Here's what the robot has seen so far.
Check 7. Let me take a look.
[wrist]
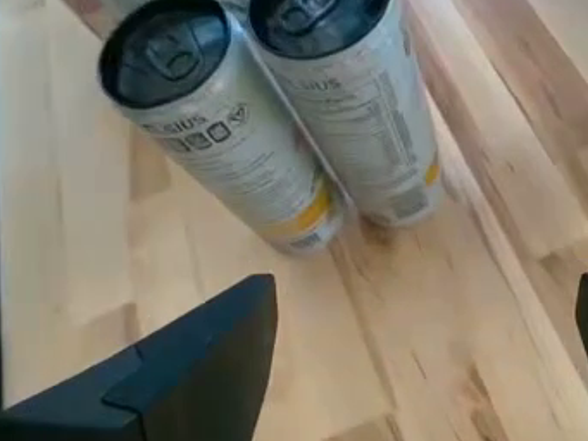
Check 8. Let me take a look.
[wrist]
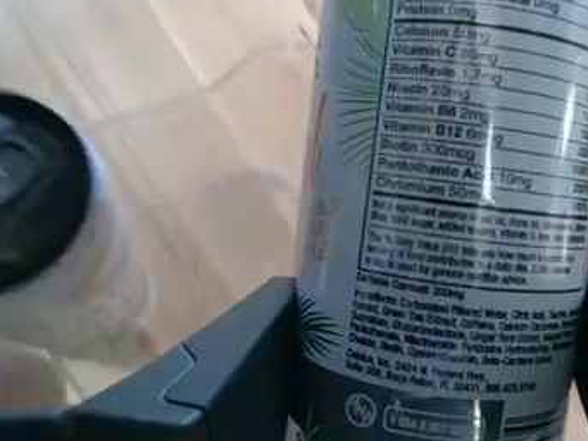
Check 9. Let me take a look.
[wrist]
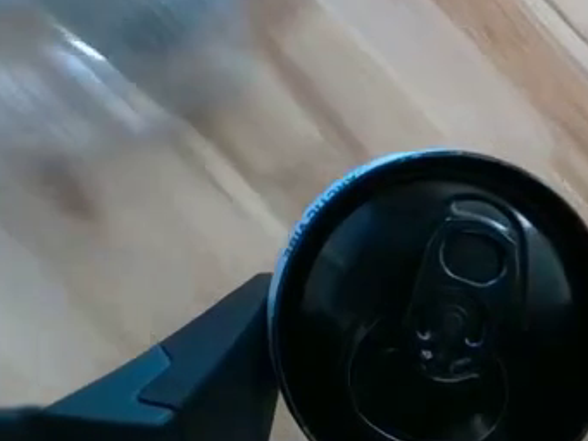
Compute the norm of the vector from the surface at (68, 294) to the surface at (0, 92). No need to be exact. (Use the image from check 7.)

That's roughly 210 mm.

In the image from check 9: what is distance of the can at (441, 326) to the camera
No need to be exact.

Maybe 85 mm.

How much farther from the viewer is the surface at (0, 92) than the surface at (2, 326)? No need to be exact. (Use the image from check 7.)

By about 102 mm.

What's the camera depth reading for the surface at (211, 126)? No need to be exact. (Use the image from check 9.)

Approximately 280 mm.

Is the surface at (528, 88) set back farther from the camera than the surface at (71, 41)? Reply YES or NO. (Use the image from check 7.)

NO

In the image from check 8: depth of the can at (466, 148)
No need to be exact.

Around 80 mm.

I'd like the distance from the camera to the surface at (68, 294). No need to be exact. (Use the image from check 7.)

It's roughly 387 mm from the lens.

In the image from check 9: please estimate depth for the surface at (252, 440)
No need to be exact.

Depth: 88 mm.

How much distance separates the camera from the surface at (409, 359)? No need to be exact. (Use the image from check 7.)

I'd estimate 291 mm.

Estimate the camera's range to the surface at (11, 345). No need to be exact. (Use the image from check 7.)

387 mm or so.

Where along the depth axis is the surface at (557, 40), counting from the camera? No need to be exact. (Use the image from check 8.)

80 mm from the camera.

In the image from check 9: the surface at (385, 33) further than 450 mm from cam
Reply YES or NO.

NO

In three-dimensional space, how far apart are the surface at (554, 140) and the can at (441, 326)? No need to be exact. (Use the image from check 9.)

I'd say 216 mm.

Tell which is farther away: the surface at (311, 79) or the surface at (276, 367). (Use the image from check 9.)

The surface at (311, 79), by depth.

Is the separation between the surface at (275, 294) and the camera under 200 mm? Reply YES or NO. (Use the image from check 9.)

YES

